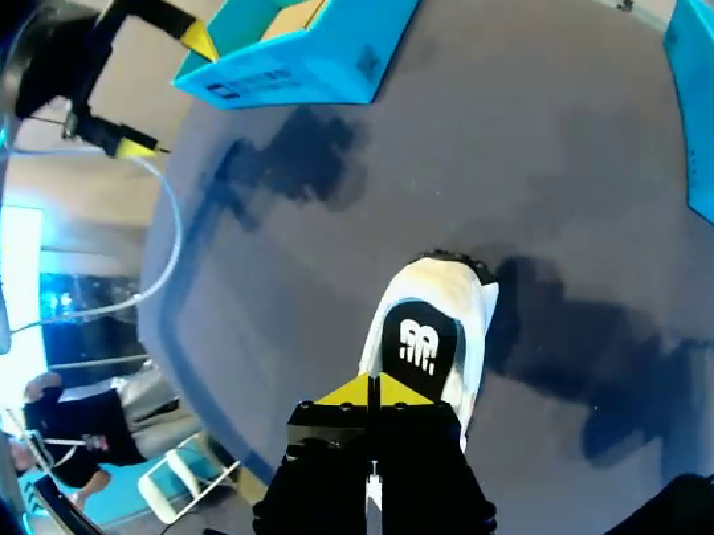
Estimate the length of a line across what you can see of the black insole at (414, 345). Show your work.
Physical span ≈ 5.7 cm
Opposite edges: (383, 334), (452, 360)
Span in pixels = √((452 - 383)² + (360 - 334)²) = 74 px
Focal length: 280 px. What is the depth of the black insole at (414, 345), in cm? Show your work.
Depth = focal length × physical span / span in pixels = 280 × 5.7 / 74 = 21.6 cm
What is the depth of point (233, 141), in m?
0.42
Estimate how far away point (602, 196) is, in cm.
20.3
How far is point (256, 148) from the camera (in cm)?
38.7
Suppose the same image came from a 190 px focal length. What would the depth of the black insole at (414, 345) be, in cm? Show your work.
Depth = focal length × physical span / span in pixels = 190 × 5.7 / 74 = 14.6 cm
